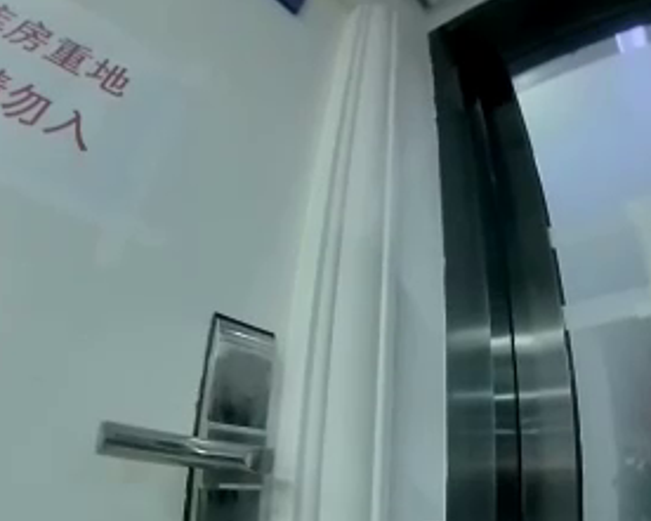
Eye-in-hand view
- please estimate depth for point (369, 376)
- about 37.6 centimeters
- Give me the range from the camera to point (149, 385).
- about 26.7 centimeters
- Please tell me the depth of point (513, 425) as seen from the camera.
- about 50.5 centimeters
